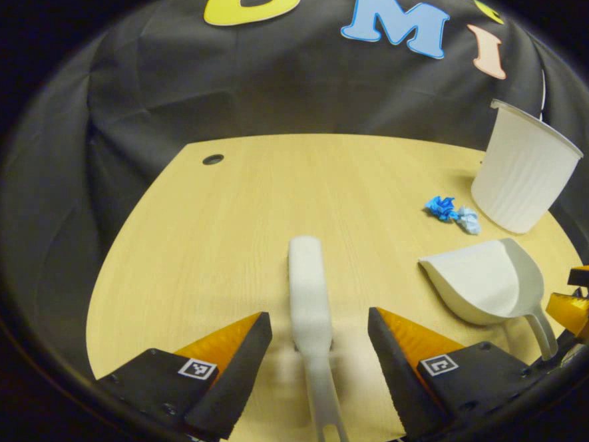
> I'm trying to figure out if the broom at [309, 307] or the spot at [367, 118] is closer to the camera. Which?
broom at [309, 307]
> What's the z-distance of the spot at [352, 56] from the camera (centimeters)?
39.5
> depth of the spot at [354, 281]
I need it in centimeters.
25.8
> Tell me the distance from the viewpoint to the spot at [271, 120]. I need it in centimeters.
55.5
